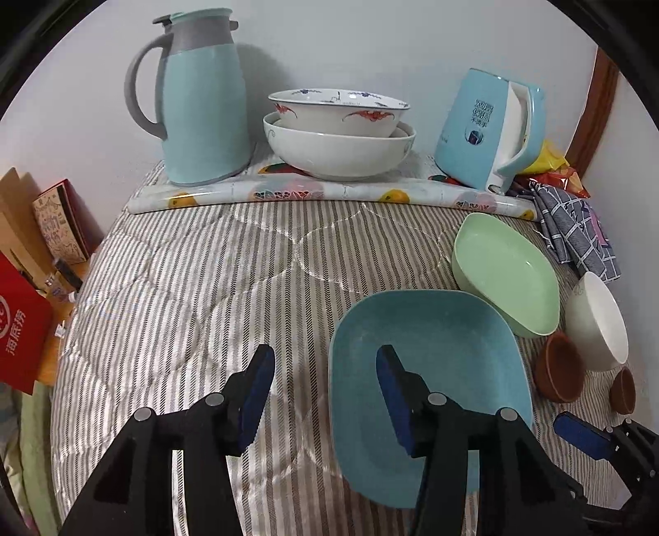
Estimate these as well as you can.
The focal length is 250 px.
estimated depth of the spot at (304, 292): 21 centimeters
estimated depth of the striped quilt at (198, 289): 20 centimeters
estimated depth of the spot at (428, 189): 28 centimeters
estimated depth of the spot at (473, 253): 25 centimeters
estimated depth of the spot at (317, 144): 22 centimeters
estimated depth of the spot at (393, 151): 24 centimeters
